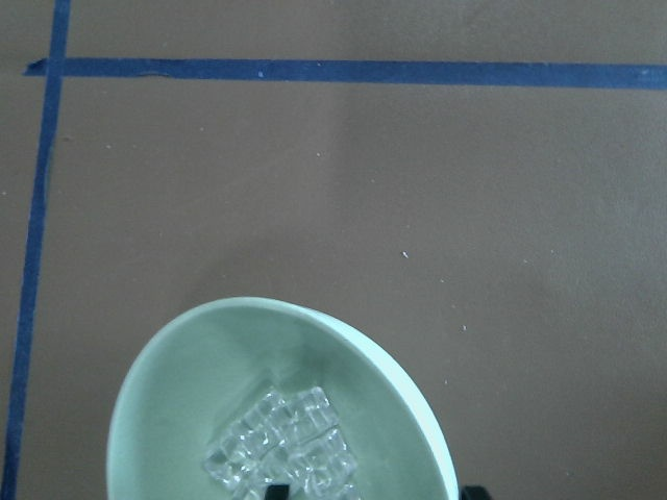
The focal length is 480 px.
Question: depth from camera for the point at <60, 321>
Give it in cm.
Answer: Estimated at 24.5 cm.

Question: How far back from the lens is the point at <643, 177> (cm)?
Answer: About 19.7 cm from the camera.

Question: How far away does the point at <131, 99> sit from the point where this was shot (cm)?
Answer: Somewhere near 24.2 cm.

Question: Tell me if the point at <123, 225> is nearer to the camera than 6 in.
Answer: nope

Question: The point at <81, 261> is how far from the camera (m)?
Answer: 0.244 m or so.

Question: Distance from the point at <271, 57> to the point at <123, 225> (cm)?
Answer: 11.0 cm or so.

